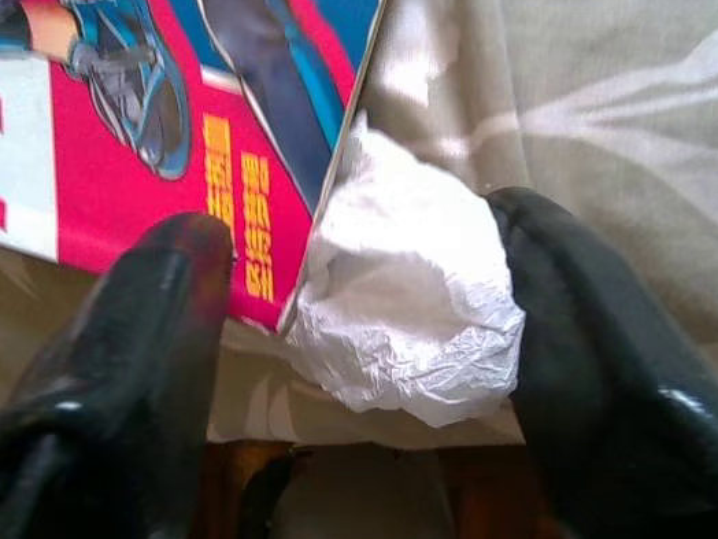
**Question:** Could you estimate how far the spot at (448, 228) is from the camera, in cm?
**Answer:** Somewhere near 9.1 centimetres.

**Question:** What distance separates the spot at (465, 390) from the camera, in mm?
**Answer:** Looks like 80 millimetres.

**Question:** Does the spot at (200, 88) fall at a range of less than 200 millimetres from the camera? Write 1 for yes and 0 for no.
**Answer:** 1

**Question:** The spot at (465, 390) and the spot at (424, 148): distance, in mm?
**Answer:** 50 millimetres or so.

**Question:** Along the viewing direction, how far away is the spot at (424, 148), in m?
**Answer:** The camera is 0.109 metres from the spot at (424, 148).

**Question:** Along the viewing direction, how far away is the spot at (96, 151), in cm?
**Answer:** I'd estimate 11.2 centimetres.

